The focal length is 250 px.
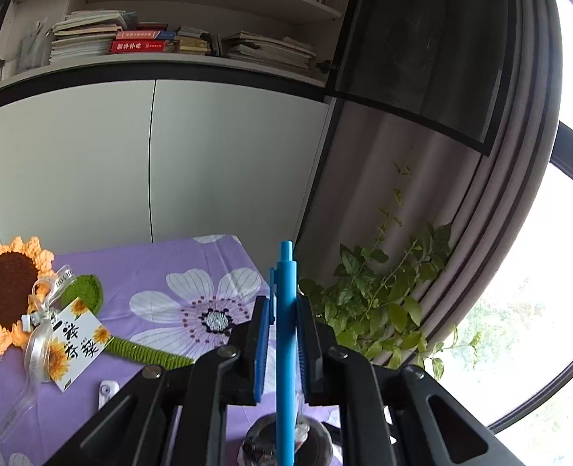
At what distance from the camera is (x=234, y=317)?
352 mm

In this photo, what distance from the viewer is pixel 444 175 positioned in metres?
0.55

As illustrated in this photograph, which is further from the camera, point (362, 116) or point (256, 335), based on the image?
point (362, 116)

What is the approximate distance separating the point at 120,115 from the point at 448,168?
81.9cm

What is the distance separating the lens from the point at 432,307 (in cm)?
59.3

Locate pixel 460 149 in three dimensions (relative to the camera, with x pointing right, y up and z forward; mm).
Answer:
(443, 218, 489)

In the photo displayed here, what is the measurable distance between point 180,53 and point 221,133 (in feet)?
0.85

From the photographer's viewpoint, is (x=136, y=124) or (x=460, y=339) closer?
(x=136, y=124)

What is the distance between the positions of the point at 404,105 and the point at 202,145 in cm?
53.9

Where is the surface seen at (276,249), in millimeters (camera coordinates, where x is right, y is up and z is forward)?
(-39, -63, 974)

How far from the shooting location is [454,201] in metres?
0.52

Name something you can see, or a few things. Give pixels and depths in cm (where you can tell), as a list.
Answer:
- crochet sunflower (7, 292)
- blue pen (286, 340): 11.3 cm
- grey pen holder (317, 462)
- leafy plant (380, 301)

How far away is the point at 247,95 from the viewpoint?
1.888 feet

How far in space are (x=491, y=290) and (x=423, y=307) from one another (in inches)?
8.61

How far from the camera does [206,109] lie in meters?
0.54

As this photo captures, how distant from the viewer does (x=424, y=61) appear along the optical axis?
0.45m

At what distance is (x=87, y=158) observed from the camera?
0.43 meters

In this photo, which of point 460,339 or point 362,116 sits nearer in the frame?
point 460,339
